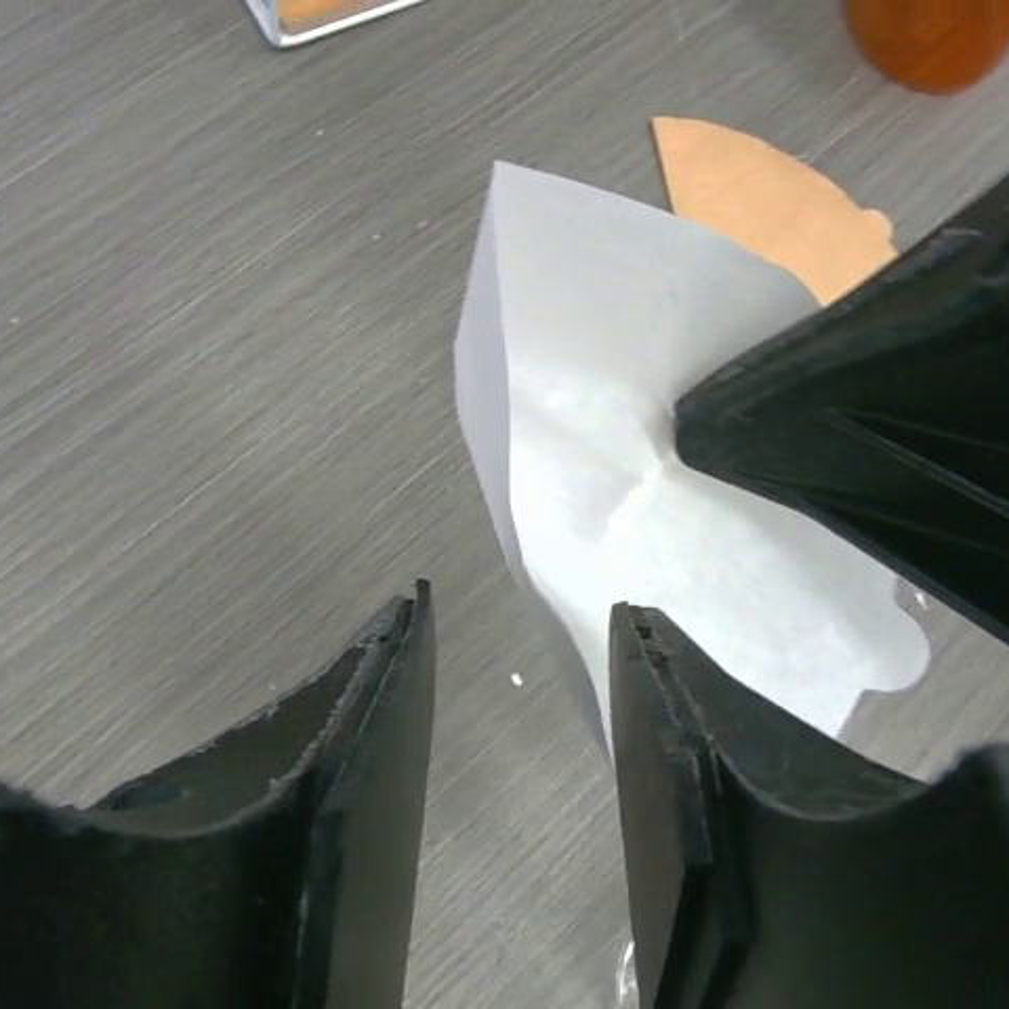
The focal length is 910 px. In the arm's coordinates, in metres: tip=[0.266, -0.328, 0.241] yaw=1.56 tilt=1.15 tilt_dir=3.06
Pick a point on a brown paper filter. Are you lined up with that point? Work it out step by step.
Brown paper filter: pixel (745, 188)
Going straight down, the gripper lands at: (447, 705)
Gap right in the picture ≈ 0.137 m
Gap up in the picture ≈ 0.246 m
Picture right, in the arm's axes = (cos(yaw), sin(yaw)) = (cos(1.56), sin(1.56)) = (0.011, 1.000)
Picture up, in the arm's axes = (-sin(yaw), cos(yaw)) = (-1.000, 0.011)
Move = gap right · picture right + gap up · picture up = 0.137 · (0.011, 1.000) + 0.246 · (-1.000, 0.011) = (-0.244, 0.140) m
Goal = tip + move = (0.266, -0.328) + (-0.244, 0.140) = (0.022, -0.188) m
Distance to move = √((-0.244)² + 0.140²) = 0.281 m
Lined up (within 0.02 m)? 0.281 ≥ 0.02, so no
